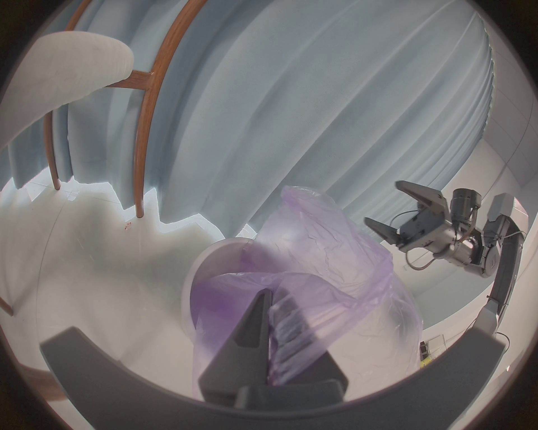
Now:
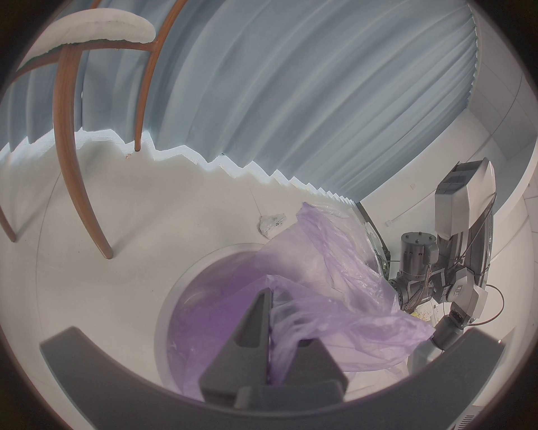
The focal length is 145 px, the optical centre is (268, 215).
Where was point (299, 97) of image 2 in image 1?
[346, 166]
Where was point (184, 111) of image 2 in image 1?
[199, 178]
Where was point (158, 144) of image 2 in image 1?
[164, 214]
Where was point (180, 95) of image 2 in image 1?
[193, 160]
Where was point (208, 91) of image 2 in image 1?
[231, 152]
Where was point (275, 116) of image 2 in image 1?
[314, 187]
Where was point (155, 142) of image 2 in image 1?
[160, 210]
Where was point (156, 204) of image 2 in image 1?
[166, 305]
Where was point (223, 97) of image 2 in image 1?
[252, 164]
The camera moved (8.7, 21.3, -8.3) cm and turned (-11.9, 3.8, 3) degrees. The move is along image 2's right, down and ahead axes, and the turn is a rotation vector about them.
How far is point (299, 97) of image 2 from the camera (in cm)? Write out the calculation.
Match in image 1: (346, 166)
Lens distortion: too large to triangulate
Depth by eye ≈ 45.7 cm
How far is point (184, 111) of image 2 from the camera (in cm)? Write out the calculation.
Match in image 1: (199, 178)
Lens distortion: too large to triangulate
Depth by eye ≈ 40.7 cm
